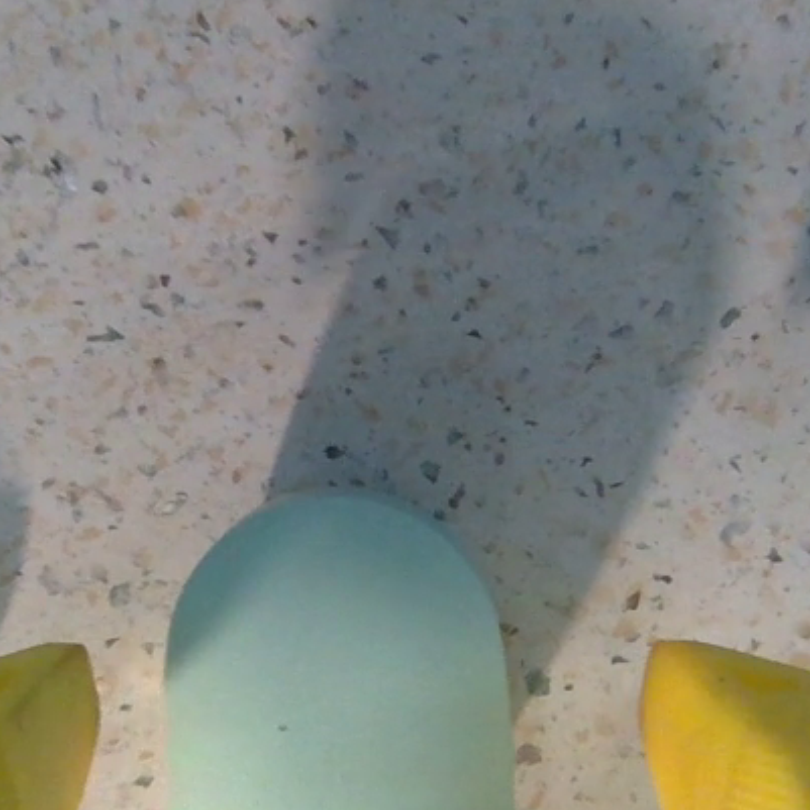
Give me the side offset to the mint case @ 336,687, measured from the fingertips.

0.004 m to the left

